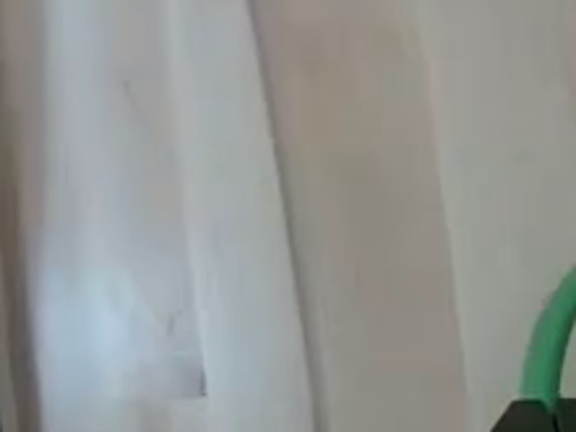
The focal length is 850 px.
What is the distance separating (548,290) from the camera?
20.0 cm

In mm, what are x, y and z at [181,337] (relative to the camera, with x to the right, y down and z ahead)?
(-31, 38, 271)

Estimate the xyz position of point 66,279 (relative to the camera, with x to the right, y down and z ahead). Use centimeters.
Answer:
(-7.2, 2.2, 30.4)

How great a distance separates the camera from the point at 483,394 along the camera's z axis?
20.8cm

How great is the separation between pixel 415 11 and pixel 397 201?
5.1cm

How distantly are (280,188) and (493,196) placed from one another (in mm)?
67

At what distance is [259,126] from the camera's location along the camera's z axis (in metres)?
0.26

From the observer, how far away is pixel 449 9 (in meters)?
0.22

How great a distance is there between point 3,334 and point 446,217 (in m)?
0.18

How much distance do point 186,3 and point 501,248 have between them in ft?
0.43

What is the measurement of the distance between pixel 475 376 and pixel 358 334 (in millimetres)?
37

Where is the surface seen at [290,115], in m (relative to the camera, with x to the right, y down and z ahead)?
(0.002, -0.029, 0.251)

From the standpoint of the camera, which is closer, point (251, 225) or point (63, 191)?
point (251, 225)

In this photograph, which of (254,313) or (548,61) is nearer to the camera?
(548,61)

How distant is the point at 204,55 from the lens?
27.3cm

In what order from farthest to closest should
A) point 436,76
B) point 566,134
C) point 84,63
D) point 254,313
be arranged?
point 84,63 > point 254,313 > point 436,76 > point 566,134

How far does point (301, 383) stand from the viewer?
24.3 centimetres

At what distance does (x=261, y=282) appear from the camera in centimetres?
25.4

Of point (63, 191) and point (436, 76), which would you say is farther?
point (63, 191)

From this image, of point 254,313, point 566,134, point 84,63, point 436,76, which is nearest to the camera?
point 566,134

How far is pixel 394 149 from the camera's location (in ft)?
0.75

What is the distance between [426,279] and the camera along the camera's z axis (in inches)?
8.69

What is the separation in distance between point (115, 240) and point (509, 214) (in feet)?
0.45
